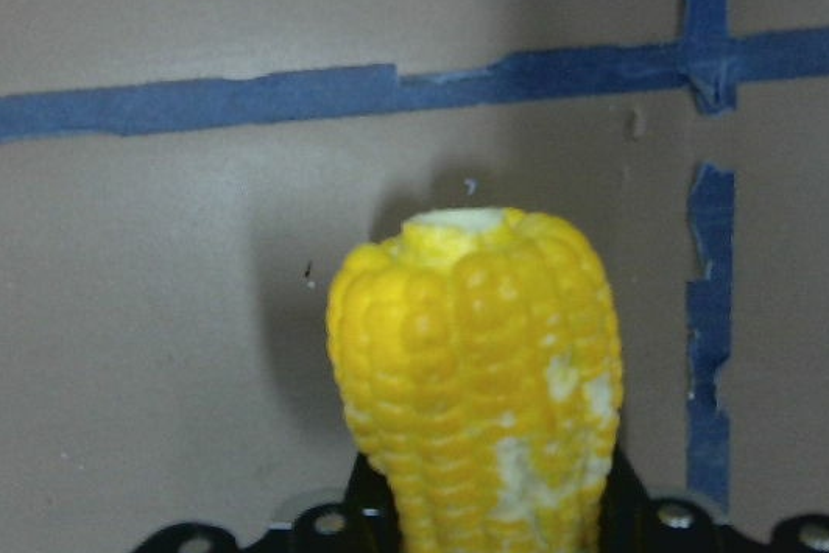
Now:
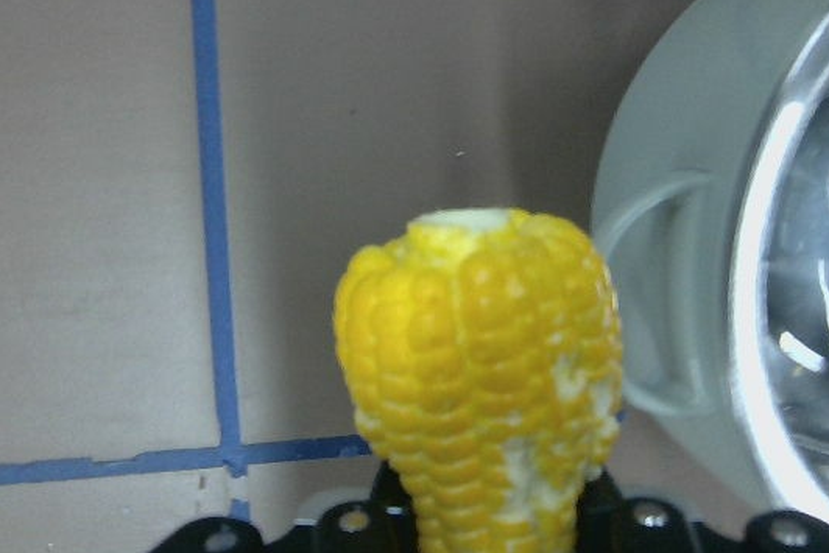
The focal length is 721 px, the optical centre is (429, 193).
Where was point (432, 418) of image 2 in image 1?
moved
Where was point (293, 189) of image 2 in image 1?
out of view
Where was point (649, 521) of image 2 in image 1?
on the gripper
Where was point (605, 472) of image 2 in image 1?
on the gripper
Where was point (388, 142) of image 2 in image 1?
out of view
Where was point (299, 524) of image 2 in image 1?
on the gripper
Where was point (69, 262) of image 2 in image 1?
out of view
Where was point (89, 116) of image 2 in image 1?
out of view
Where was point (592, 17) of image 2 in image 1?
out of view
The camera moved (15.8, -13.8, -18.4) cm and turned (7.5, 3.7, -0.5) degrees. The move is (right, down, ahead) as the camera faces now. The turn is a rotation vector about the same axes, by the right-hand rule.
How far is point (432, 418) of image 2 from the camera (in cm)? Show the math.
Same point in image 1: it moved, so can't triangulate
Estimated depth ≈ 11.7 cm
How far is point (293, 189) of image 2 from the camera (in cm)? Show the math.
Same point in image 1: out of view, so can't triangulate
Estimated depth ≈ 33.9 cm
